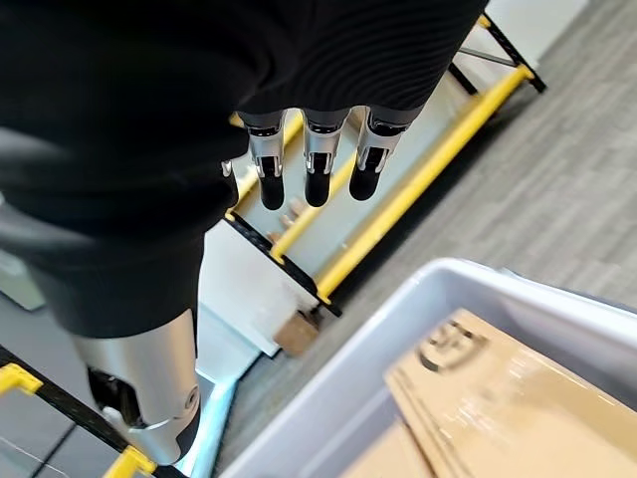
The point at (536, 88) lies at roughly 138 cm from the camera.
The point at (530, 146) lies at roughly 117 cm from the camera.
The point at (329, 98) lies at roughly 9 cm from the camera.
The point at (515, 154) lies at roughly 122 cm from the camera.
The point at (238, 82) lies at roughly 5 cm from the camera.
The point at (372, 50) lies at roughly 7 cm from the camera.
